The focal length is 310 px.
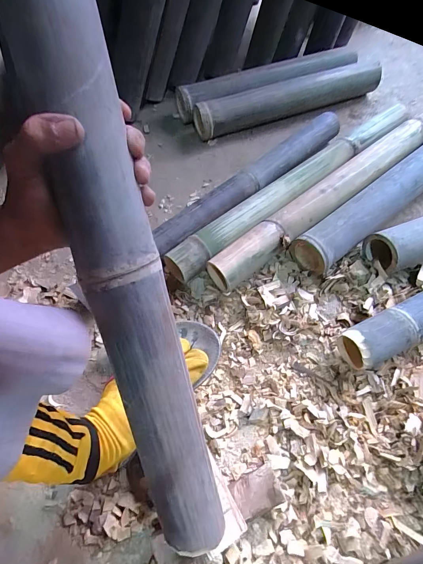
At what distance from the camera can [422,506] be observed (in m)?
0.380

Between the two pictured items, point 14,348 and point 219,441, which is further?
point 219,441

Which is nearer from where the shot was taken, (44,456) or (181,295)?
(44,456)

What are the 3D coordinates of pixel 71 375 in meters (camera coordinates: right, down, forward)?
(-0.097, 0.065, 0.211)

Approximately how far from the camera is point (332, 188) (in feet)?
1.751

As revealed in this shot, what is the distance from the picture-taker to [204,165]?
2.174 feet

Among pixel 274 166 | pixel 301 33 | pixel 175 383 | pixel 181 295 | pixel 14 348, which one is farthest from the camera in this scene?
pixel 301 33

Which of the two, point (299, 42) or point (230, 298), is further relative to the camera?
point (299, 42)

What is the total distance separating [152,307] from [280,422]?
30.1cm

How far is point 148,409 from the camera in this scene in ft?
0.815

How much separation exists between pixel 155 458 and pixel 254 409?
0.213 meters

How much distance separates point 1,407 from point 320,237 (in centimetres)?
45.8

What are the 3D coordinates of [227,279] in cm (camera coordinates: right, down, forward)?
(2.5, -0.4, 47.3)

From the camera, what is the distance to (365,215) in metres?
0.503

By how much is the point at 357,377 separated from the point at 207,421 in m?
0.233

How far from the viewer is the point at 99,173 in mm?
207

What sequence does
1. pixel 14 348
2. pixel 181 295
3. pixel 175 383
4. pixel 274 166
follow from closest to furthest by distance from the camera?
1. pixel 14 348
2. pixel 175 383
3. pixel 181 295
4. pixel 274 166

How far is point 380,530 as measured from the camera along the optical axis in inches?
14.54

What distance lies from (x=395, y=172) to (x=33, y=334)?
2.031 ft

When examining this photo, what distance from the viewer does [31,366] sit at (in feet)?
0.619

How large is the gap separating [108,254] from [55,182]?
0.190ft

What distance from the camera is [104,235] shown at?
215mm

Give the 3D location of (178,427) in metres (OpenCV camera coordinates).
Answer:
(-0.028, 0.123, 0.259)
